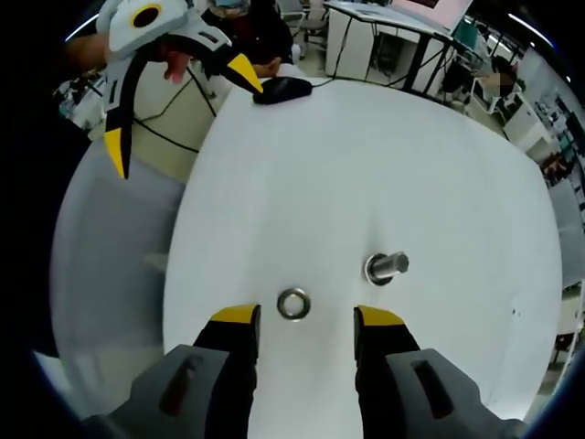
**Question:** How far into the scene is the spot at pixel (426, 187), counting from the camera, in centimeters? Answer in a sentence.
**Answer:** In this image, the depth of the spot at pixel (426, 187) is roughly 23.7 centimeters.

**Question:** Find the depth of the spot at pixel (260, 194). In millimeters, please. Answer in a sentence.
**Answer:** The spot at pixel (260, 194) has a depth from the camera of 237 millimeters.

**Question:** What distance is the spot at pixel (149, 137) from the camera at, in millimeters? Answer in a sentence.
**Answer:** Seen from the camera, the spot at pixel (149, 137) lies at a depth of 1278 millimeters.

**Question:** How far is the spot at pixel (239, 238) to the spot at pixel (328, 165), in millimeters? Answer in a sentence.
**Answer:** The direct distance between the spot at pixel (239, 238) and the spot at pixel (328, 165) works out to 147 millimeters.

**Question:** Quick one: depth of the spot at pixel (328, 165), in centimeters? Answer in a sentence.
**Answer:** The spot at pixel (328, 165) lies at roughly 24.8 centimeters from the camera.

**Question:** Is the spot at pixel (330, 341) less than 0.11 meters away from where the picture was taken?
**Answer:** nope

